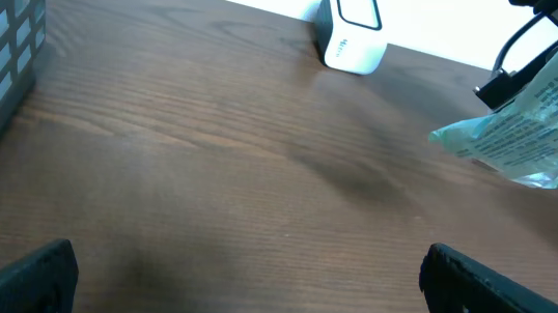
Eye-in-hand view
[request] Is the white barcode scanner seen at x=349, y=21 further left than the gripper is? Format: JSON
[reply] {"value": false}
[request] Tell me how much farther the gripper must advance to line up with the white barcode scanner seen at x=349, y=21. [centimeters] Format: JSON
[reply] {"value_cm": 42.0}
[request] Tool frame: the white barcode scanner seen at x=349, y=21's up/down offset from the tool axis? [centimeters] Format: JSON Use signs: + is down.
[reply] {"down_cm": -2.2}
